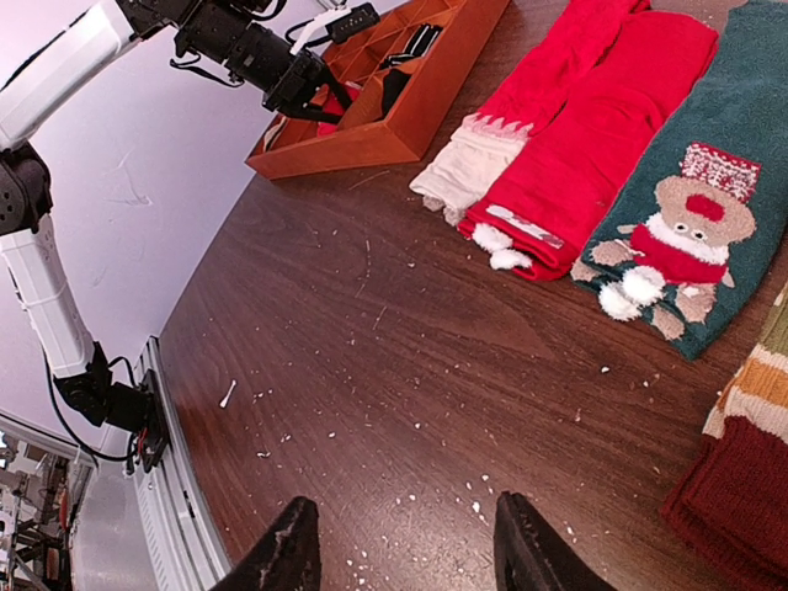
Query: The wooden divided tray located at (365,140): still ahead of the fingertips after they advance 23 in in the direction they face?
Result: no
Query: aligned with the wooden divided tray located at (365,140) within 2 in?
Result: no
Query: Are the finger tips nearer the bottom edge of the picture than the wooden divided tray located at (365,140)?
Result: yes
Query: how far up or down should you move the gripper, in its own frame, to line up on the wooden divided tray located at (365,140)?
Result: up: 2.7 in
